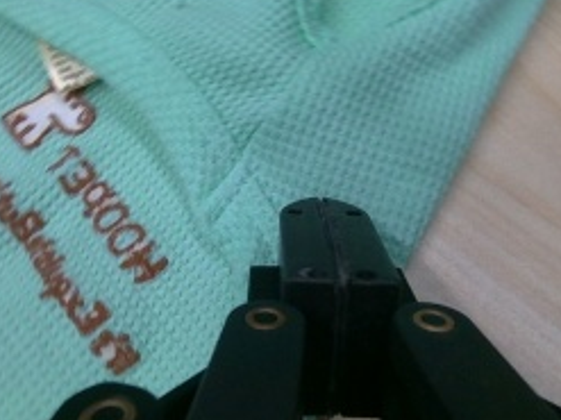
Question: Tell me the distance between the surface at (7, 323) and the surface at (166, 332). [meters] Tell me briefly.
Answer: I'd say 0.032 m.

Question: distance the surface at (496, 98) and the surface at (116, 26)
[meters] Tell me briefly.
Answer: About 0.100 m, straight-line.

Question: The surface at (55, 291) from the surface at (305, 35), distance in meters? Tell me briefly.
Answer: Roughly 0.086 m in a straight line.

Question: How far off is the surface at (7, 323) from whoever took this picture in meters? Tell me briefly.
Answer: About 0.096 m from the camera.

